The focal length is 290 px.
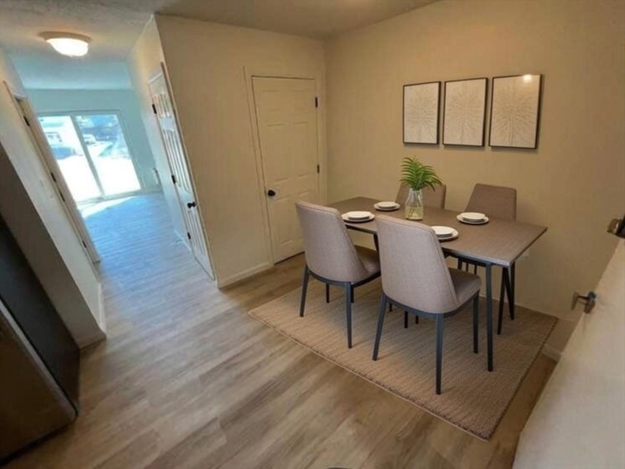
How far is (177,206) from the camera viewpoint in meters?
3.71

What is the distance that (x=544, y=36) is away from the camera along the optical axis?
1.89 m

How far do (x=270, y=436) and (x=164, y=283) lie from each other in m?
2.17

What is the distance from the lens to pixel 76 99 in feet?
20.6

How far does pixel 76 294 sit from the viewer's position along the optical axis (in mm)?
2158

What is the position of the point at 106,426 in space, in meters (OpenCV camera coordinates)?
(-1.16, 1.08, 1.65)

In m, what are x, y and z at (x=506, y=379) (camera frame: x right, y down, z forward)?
(1.16, 0.87, 1.76)

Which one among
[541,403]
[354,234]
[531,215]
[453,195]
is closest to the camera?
[541,403]

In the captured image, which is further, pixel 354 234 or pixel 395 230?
pixel 354 234

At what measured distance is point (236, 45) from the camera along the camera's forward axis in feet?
8.48

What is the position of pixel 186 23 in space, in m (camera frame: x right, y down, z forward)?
(-0.98, -1.65, 2.29)

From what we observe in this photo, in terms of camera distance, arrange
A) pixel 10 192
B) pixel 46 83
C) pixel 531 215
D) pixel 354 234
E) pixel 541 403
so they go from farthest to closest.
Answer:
pixel 46 83 > pixel 354 234 > pixel 531 215 > pixel 10 192 > pixel 541 403

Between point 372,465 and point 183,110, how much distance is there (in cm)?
272

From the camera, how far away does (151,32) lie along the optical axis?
2359 millimetres

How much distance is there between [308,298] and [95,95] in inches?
279

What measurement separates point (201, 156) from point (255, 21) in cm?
122

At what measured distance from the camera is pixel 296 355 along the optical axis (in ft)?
6.79

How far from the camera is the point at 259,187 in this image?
10.1ft

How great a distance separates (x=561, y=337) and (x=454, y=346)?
76cm

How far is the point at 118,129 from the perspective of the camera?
22.9ft

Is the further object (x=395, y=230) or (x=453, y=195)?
(x=453, y=195)

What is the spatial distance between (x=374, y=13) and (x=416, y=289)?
2339mm
